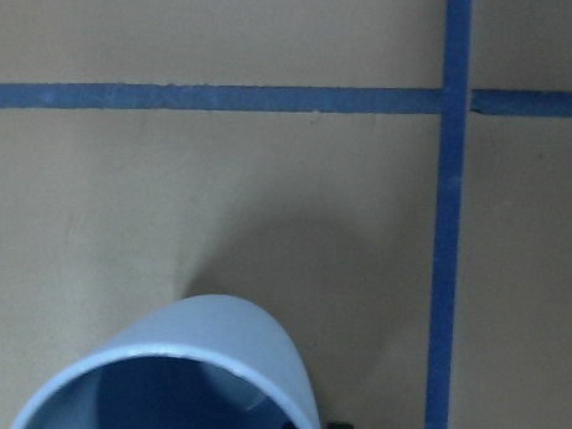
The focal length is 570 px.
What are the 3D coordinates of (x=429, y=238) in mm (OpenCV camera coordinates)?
(59, 10, 236)

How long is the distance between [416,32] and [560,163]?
3.06 inches

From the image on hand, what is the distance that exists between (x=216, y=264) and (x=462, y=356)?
0.361ft

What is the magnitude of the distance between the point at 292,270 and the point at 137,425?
0.282 ft

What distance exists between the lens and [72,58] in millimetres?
236

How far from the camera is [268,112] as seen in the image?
23.5 centimetres

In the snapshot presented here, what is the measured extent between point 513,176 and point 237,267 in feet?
0.387

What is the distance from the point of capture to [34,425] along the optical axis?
0.161 m

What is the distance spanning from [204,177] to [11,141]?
0.266 feet

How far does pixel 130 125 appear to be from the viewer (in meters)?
0.237

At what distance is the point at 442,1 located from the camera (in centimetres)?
23.0

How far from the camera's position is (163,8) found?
0.233 meters

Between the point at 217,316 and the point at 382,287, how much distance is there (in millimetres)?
75

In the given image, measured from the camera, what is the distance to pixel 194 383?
242mm

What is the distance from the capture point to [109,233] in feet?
0.787

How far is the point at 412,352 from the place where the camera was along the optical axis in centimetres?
24.0

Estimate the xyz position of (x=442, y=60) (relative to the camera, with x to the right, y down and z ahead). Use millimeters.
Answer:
(62, -61, 231)

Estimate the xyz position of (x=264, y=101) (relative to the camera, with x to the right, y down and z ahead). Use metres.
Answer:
(-0.009, -0.046, 0.234)
